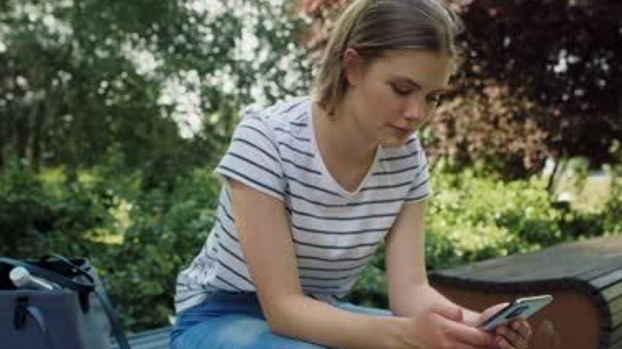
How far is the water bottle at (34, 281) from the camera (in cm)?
170.6
